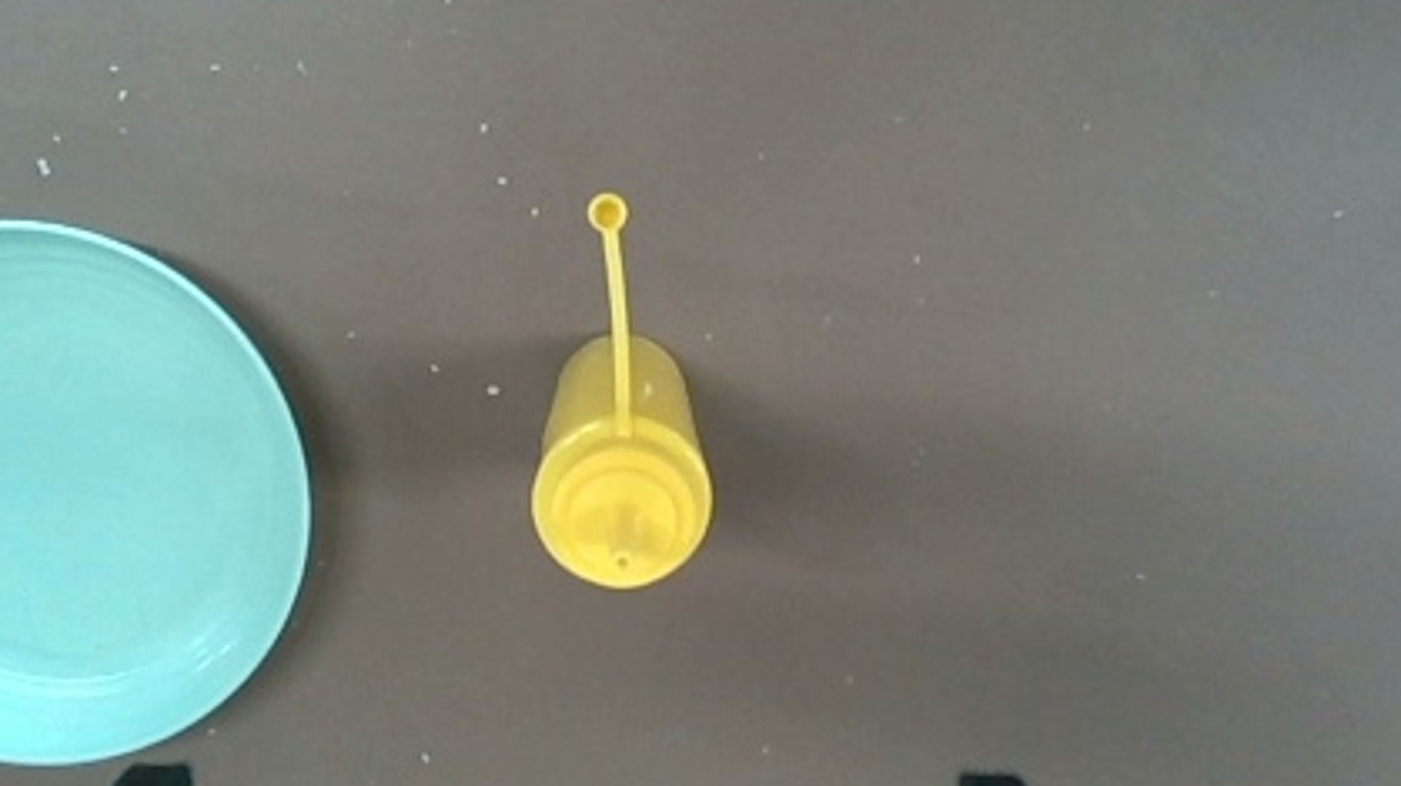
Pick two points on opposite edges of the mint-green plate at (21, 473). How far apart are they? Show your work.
Real span ~ 19.7 cm
Edges: (25, 222), (25, 760)
Span in the image = 760 - 222 = 538 px
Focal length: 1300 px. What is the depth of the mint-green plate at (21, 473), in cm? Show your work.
Distance from the camera = focal length * real span / span in the image = 1300 * 19.7 / 538 = 47.6 cm
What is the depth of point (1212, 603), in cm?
50.5
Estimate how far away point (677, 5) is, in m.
0.46
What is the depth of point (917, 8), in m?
0.47
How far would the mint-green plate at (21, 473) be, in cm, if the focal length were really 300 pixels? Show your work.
Distance from the camera = focal length * real span / span in the image = 300 * 19.7 / 538 = 11.0 cm
